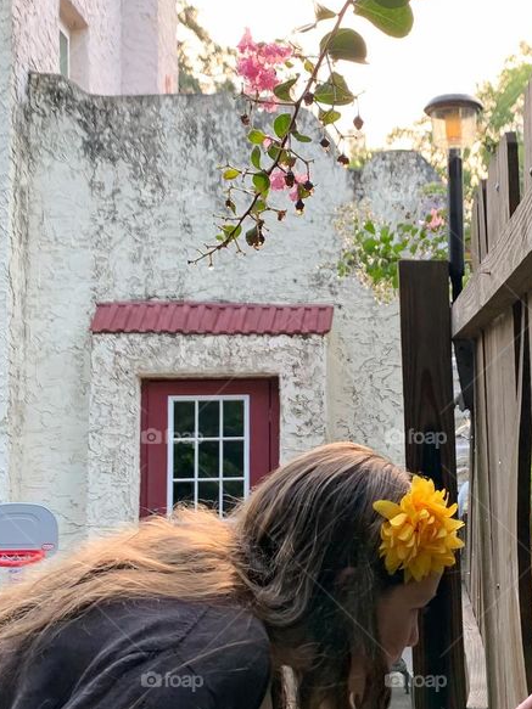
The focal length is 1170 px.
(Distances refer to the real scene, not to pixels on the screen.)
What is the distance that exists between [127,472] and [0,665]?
6842 millimetres

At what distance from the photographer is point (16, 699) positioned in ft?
4.81

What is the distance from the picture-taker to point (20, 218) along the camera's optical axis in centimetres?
872

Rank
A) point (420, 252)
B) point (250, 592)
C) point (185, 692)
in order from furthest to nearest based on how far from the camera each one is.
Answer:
point (420, 252)
point (250, 592)
point (185, 692)

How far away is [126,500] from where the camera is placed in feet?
27.4

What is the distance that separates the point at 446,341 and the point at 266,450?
19.5ft

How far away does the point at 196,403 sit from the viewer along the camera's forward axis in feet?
28.0

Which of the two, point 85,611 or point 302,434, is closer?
point 85,611

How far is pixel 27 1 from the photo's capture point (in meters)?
8.88

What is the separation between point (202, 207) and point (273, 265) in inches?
27.3

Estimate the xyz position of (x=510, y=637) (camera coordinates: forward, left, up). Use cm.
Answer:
(222, -47, -55)

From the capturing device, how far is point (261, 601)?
1.56m

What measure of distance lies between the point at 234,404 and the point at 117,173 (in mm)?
1944

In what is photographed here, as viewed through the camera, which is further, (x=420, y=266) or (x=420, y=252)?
(x=420, y=252)

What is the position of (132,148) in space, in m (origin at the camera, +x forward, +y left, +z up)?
(8.89, 0.98, 1.53)

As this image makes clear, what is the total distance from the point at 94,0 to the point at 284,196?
9.84 feet

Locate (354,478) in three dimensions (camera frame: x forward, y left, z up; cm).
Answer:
(166, -13, -18)

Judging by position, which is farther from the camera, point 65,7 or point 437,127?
point 65,7

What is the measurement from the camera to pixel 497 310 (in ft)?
7.27

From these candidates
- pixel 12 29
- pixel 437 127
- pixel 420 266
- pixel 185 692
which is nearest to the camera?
pixel 185 692

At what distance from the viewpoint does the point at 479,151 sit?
2136cm

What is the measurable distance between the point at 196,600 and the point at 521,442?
755 millimetres

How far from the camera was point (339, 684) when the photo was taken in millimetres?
1632
